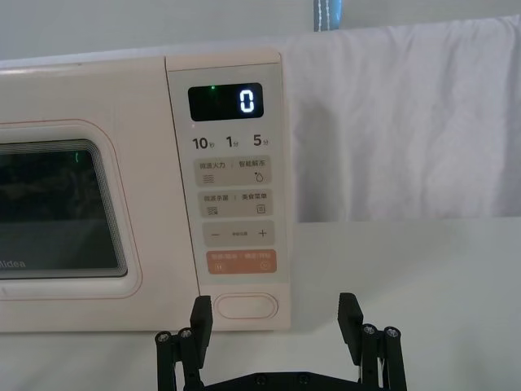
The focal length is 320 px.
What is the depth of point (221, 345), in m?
0.300
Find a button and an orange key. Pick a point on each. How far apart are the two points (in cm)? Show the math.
Button: pixel (246, 306), depth ≈ 28.8 cm
Orange key: pixel (241, 262), depth ≈ 27.2 cm
Difference across the image ≈ 4.3 cm
Depth difference = 28.8 - 27.2 = 1.6 cm
Distance = √(difference across the image² + depth difference²) = √(4.3² + 1.6²) = 4.6 cm
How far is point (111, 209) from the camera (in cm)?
26.6
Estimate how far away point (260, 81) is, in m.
0.222
